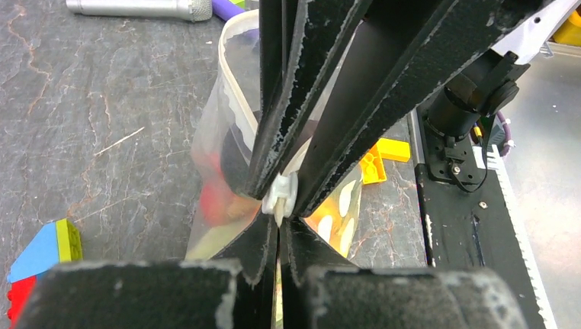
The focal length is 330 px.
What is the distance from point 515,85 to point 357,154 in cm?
38.2

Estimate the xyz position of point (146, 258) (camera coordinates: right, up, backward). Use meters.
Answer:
(-0.150, -0.098, -0.340)

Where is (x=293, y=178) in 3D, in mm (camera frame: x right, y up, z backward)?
(1, -5, -112)

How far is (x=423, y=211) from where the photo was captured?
41.7 centimetres

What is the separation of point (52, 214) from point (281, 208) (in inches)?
13.93

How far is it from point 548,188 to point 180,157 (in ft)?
1.646

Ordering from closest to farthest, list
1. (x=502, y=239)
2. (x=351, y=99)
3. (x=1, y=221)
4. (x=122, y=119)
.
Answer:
(x=351, y=99) < (x=1, y=221) < (x=502, y=239) < (x=122, y=119)

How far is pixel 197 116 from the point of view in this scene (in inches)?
17.85

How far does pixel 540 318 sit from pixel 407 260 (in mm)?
147

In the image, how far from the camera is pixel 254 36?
0.620 feet

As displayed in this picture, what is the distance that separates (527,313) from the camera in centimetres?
35.6

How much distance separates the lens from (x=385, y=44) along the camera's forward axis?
86mm

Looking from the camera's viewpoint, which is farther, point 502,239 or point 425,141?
point 425,141

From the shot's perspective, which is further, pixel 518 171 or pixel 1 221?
pixel 518 171

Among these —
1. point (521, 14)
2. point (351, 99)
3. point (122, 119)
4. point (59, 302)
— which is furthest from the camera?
point (122, 119)

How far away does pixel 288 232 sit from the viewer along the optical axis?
0.098 metres

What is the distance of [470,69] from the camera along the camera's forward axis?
1.278 ft

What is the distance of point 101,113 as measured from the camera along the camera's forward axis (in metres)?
0.436

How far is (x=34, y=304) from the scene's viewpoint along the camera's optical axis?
0.031 metres

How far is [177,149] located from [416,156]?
326 millimetres

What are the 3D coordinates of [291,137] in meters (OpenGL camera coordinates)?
(0.000, 0.007, -0.092)

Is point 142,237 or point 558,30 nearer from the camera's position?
point 142,237

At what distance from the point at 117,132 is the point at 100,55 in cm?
16.2
